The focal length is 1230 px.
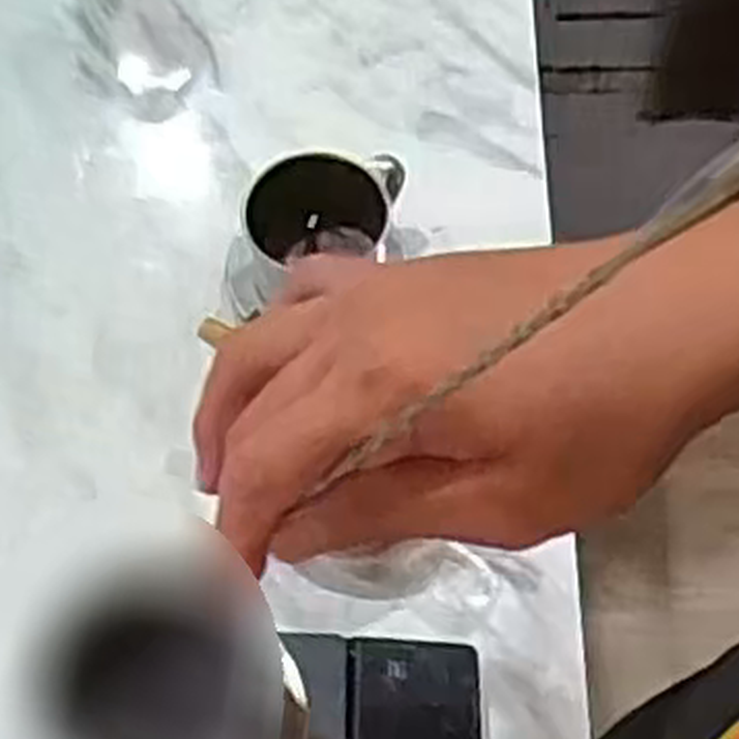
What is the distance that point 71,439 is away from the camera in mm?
604

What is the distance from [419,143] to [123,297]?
188mm

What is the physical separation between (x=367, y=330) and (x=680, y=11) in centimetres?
88.5

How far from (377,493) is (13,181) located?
44.8 cm

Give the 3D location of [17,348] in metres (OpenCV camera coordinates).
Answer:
(-0.185, -0.011, 0.632)

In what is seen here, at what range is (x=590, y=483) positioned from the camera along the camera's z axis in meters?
0.306

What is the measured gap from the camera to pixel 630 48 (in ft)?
3.756

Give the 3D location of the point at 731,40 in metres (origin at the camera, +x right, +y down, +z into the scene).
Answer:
(0.320, -0.293, 1.120)

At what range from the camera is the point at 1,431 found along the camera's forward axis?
607 millimetres

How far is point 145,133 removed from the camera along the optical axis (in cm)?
70.7

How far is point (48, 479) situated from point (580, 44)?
0.743 metres

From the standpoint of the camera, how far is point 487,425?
0.968ft

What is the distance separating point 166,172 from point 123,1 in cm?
14.6

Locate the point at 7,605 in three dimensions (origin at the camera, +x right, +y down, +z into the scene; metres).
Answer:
(-0.168, 0.109, 0.558)

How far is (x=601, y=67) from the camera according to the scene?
116.5 cm

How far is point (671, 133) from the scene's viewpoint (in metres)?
1.223

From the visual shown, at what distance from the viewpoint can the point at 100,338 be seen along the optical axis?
25.03 inches

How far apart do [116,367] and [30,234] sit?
0.343ft
